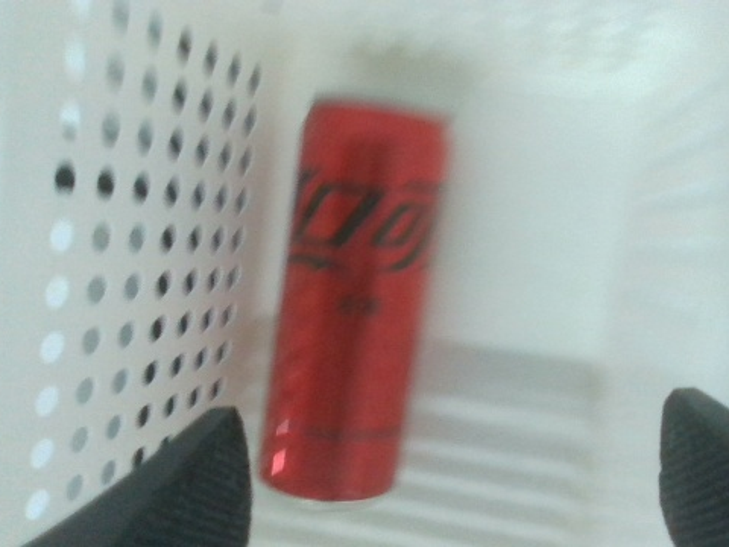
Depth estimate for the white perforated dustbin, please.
8.3 in
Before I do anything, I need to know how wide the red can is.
1.9 in
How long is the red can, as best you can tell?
5.4 in
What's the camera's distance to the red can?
9.3 in
